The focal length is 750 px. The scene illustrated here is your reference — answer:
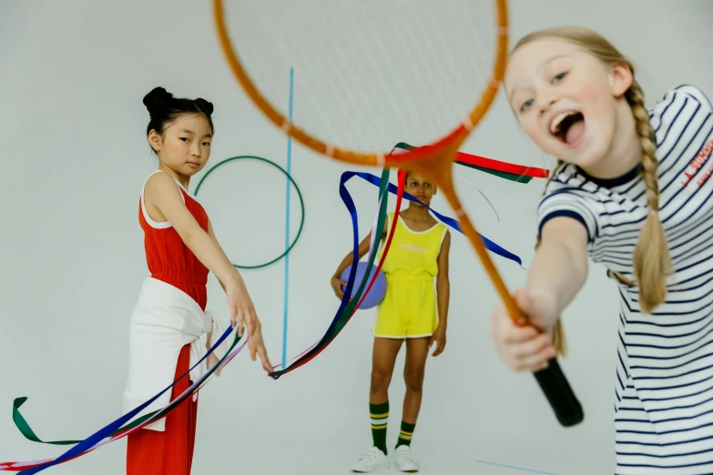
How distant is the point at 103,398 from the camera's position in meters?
3.55

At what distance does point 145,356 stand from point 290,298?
192 centimetres

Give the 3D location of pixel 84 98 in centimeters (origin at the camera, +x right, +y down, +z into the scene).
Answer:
(-135, -69, 370)

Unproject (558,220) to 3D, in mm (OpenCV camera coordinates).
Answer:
(272, -23, 1007)

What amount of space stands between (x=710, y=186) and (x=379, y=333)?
1.90m

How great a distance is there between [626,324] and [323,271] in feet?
8.40

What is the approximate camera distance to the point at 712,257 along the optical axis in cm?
113

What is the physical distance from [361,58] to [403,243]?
0.83 m

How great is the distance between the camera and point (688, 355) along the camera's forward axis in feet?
3.73

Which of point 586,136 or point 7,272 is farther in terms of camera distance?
point 7,272

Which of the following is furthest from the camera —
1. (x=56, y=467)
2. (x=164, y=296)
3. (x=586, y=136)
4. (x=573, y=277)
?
(x=56, y=467)

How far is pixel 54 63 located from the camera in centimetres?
372

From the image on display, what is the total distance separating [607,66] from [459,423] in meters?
2.59

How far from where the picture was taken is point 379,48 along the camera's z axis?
2.61 metres

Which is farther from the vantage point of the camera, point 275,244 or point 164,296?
point 275,244

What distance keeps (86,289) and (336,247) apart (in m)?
1.25

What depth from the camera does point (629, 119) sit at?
3.59 feet

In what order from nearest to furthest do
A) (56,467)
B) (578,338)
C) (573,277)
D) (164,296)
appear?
(573,277)
(164,296)
(56,467)
(578,338)

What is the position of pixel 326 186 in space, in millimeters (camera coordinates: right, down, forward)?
(-149, -251, 3709)

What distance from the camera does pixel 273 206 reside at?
370 cm

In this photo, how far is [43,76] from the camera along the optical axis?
3.72m

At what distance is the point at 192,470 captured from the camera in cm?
292

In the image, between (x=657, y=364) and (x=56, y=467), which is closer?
(x=657, y=364)
